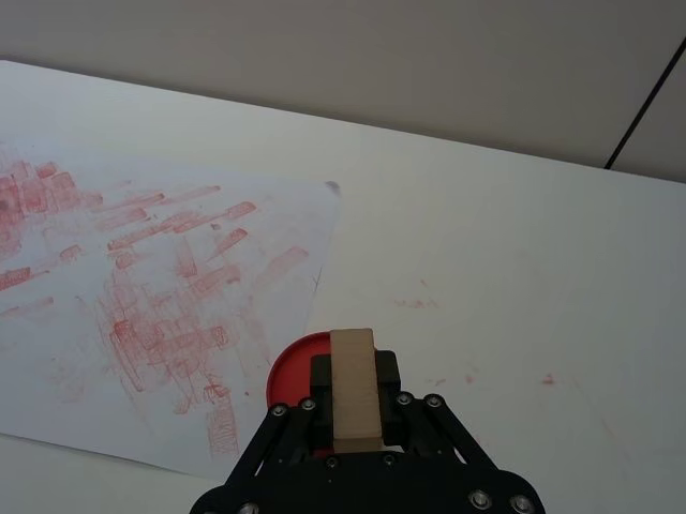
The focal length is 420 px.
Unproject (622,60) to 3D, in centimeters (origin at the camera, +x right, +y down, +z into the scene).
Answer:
(22.3, -15.8, 33.6)

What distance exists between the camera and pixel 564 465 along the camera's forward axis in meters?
0.206

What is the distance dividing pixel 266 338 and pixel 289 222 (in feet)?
0.291

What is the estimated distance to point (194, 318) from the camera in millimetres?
239

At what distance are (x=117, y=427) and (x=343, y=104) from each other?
322 mm

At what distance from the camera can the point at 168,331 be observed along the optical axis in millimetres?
233

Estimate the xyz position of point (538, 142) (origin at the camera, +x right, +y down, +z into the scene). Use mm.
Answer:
(181, -107, 393)

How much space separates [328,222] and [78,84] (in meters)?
0.284

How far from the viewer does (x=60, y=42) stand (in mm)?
406

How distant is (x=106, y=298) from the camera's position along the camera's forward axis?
0.796 feet

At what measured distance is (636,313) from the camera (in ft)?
0.871

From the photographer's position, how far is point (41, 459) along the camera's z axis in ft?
0.625

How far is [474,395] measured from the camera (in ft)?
0.736

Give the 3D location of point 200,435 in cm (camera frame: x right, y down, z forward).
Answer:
(-7.0, 8.6, 20.2)

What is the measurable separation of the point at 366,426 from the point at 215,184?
224mm

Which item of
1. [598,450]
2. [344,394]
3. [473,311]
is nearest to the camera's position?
[344,394]

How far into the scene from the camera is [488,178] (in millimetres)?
336

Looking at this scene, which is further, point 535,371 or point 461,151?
point 461,151

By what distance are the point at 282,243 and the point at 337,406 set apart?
149mm

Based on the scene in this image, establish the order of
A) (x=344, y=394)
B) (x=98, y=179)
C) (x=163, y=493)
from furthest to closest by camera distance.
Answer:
(x=98, y=179) > (x=163, y=493) > (x=344, y=394)

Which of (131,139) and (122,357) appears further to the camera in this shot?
(131,139)

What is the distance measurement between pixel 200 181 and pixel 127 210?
0.054 m

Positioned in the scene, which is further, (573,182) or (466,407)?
(573,182)
